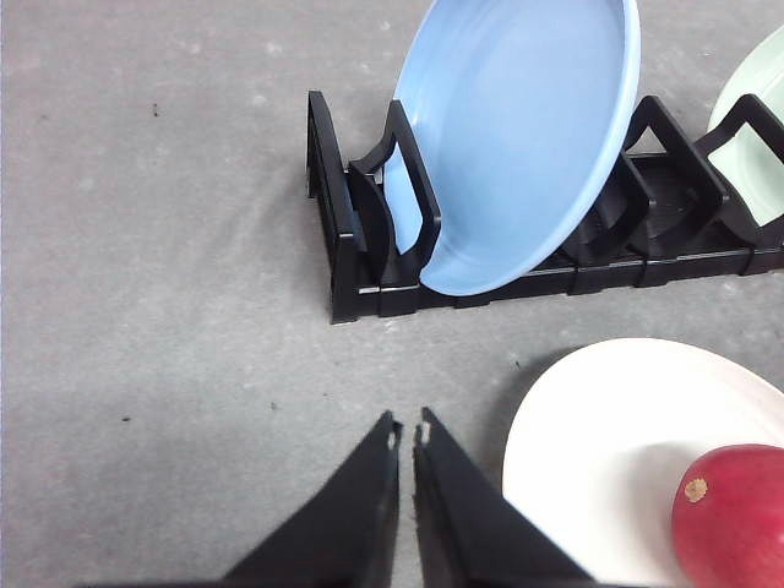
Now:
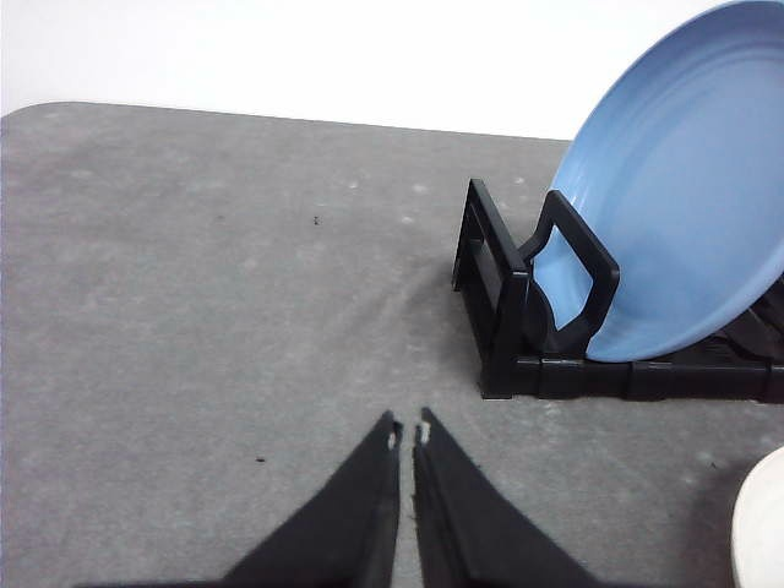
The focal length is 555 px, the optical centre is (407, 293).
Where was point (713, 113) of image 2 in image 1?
[541, 33]
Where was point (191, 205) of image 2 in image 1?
[7, 101]
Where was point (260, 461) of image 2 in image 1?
[125, 420]
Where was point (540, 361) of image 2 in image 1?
[379, 290]
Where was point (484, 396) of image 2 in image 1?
[332, 322]
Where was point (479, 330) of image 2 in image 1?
[328, 252]
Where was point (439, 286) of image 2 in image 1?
[293, 193]
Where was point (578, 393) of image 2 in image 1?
[415, 309]
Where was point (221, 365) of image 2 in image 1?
[73, 320]
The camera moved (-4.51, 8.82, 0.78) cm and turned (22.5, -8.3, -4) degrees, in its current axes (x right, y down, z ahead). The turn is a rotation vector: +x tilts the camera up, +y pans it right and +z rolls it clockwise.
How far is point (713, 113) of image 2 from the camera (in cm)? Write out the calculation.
Same point in image 1: (541, 33)
Lens distortion: small
Corrected for the turn = (541, 33) rotated by (-22.5, 8.3, 4) degrees = (623, 274)
Shift in y = 274 - 113 = 161 px
Pixels from centre = 274 - 293 = -19 px
Depth = (focal length × move down - pixels from centre × move ahead) / shift = (555 × 8.82 - (-19) × 0.78) / 161 = (4895.1 - (-14.82)) / 161 = 4909.92 / 161 = 30.5 cm
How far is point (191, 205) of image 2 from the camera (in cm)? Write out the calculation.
Same point in image 1: (7, 101)
Lens distortion: small
Corrected for the turn = (7, 101) rotated by (-22.5, 8.3, 4) degrees = (142, 312)
Shift in y = 312 - 205 = 107 px
Pixels from centre = 312 - 293 = 19 px
Depth = (focal length × move down - pixels from centre × move ahead) / shift = (555 × 8.82 - 19 × 0.78) / 107 = (4895.1 - 14.82) / 107 = 4880.28 / 107 = 45.6 cm
